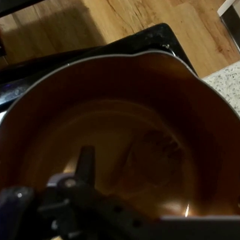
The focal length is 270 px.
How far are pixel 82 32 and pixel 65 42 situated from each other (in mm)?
102

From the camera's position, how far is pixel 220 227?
0.300ft

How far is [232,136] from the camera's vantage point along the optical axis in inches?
9.60

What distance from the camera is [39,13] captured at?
1327mm

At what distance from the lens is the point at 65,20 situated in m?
1.347

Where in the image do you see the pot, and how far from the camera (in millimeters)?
[114,127], 284 millimeters

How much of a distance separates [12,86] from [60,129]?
113mm

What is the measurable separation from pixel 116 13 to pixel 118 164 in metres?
1.283

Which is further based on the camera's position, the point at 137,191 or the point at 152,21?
the point at 152,21

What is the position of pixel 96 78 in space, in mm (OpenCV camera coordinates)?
(-21, -37, 244)

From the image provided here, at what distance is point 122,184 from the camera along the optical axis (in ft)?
0.925

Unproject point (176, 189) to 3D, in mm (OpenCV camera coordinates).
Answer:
(59, 73, 285)

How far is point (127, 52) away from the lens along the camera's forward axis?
0.380m

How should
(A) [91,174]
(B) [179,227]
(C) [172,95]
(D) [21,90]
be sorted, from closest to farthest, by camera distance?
(B) [179,227] < (A) [91,174] < (C) [172,95] < (D) [21,90]

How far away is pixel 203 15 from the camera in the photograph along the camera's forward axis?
1.552 metres

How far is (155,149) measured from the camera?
0.289 metres

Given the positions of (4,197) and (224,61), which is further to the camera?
(224,61)

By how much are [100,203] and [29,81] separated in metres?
0.283
